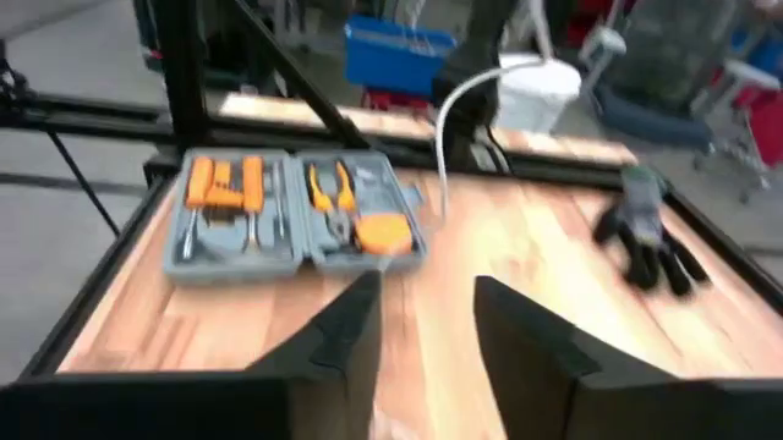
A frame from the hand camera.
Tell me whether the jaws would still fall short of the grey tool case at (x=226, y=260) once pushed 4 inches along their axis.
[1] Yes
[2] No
1
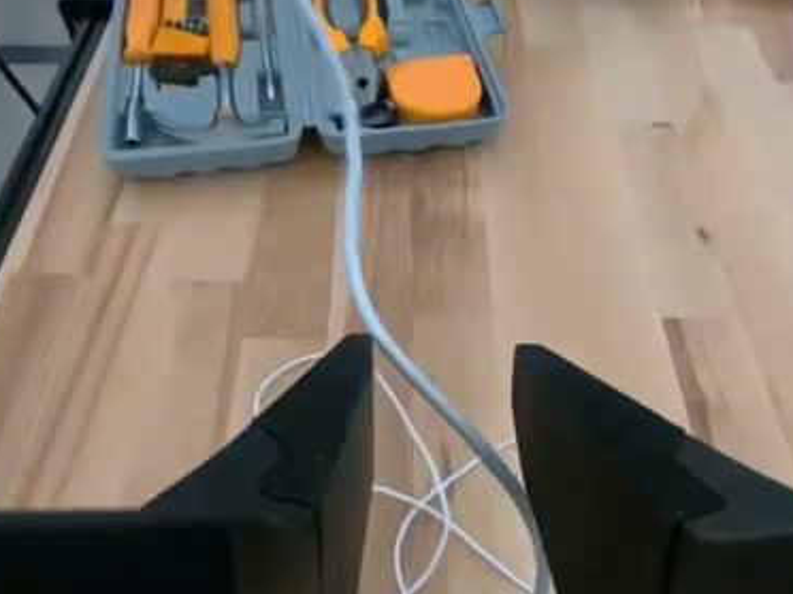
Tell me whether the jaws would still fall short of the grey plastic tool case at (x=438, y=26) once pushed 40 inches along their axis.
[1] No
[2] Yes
1
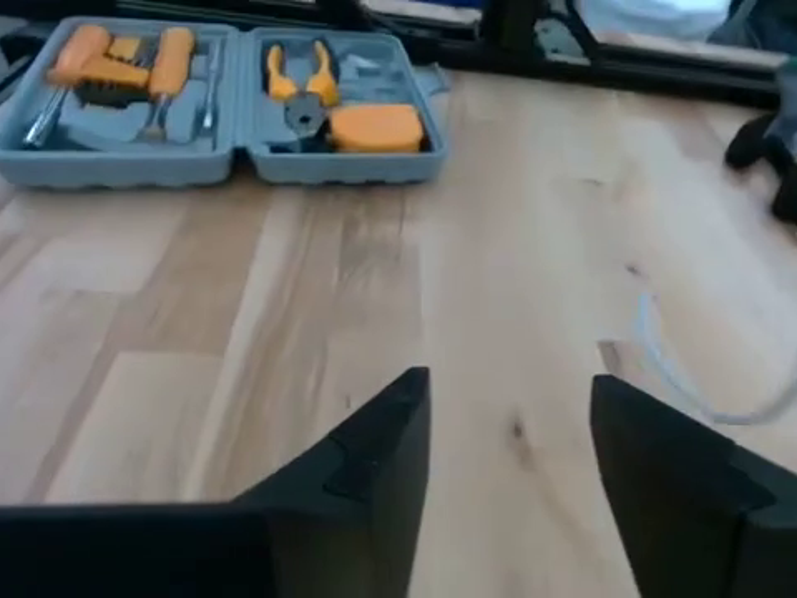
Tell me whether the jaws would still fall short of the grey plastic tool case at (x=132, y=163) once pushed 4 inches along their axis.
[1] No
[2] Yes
2
